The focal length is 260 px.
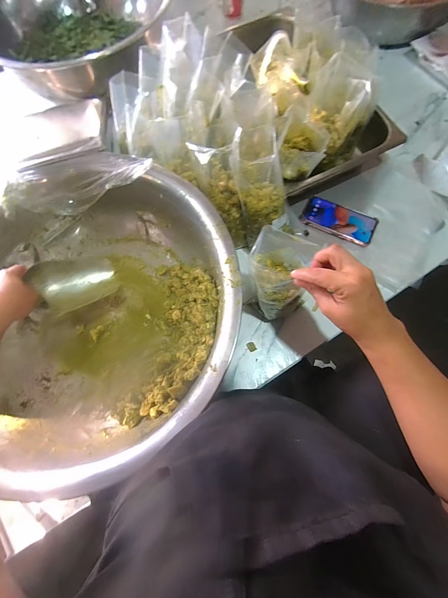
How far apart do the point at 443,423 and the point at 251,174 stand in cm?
41.2

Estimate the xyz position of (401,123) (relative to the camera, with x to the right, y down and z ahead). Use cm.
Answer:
(49.1, -48.6, 72.4)

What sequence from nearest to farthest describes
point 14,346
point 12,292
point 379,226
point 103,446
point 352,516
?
point 352,516
point 12,292
point 103,446
point 14,346
point 379,226

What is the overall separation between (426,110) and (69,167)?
2.987 feet

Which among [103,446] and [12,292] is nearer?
[12,292]

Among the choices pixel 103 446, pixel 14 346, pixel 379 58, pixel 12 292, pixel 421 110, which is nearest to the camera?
pixel 12 292

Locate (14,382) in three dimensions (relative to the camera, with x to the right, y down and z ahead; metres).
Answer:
(-0.406, 0.162, 0.508)

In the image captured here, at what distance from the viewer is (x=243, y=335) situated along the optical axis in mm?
557

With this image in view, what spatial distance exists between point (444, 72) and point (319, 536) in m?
1.09

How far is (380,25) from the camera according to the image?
2.493 ft

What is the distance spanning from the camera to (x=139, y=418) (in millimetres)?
470

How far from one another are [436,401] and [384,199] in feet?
1.68

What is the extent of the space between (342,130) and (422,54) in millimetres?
521

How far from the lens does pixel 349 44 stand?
0.49m

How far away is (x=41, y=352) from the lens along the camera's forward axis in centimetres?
55.5

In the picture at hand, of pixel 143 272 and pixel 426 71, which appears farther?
pixel 426 71

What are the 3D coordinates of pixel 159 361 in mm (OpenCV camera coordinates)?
(-124, 120, 502)

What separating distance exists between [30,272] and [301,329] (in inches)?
20.29

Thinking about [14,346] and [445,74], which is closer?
[14,346]

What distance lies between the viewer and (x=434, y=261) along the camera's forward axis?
1.931 ft

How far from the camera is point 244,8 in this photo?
0.87 meters

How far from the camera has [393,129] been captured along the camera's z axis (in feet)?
1.95

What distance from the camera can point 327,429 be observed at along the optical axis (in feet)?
0.94
